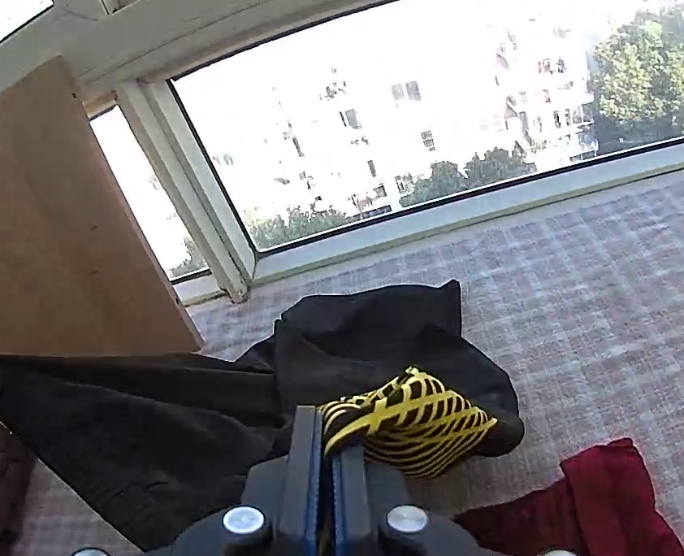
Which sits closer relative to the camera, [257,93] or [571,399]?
[571,399]

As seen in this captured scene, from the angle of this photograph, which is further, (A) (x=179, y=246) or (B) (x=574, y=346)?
(A) (x=179, y=246)

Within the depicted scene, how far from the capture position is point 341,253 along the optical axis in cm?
67.0

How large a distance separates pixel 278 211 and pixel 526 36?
1.321 ft

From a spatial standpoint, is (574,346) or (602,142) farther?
(602,142)

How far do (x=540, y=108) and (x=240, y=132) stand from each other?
0.389 meters

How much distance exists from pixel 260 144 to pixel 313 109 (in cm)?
8.3

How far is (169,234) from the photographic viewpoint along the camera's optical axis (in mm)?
678

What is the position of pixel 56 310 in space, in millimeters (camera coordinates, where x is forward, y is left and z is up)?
(596, 385, -42)

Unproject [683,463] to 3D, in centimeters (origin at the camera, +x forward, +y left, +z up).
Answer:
(31.3, -27.7, -14.7)

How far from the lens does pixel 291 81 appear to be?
0.567 metres

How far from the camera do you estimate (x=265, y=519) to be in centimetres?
8.0

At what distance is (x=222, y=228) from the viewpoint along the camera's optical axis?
646 millimetres

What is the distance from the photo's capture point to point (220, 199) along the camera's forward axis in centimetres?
63.8

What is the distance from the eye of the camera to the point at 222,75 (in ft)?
1.824

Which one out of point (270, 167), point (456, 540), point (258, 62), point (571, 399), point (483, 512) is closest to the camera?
point (456, 540)

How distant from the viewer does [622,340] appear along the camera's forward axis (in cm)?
42.8

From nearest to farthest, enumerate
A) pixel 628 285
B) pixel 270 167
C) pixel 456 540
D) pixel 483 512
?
pixel 456 540 < pixel 483 512 < pixel 628 285 < pixel 270 167

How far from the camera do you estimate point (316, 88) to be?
57.4cm

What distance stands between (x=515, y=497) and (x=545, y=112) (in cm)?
47.6

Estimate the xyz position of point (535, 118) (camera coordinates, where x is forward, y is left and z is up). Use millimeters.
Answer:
(599, -255, 210)

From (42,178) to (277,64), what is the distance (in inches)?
12.21

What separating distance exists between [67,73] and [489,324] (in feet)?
1.746
